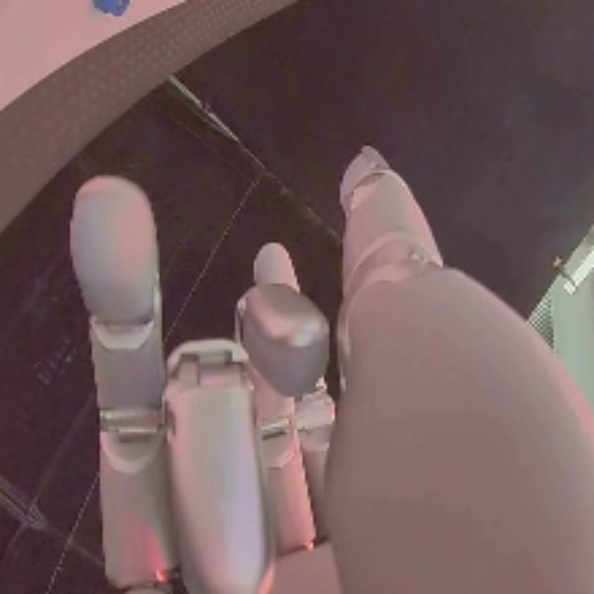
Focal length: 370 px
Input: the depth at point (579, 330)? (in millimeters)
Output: 2109 millimeters.
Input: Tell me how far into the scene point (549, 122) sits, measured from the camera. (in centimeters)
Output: It's about 90.0 centimeters away.
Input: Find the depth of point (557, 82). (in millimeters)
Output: It's 853 millimeters away.
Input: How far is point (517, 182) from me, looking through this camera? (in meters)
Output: I'd say 0.983 meters.
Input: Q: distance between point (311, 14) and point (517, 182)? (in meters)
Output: My estimate is 0.740 meters.
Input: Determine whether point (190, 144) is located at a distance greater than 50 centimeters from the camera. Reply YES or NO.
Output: YES
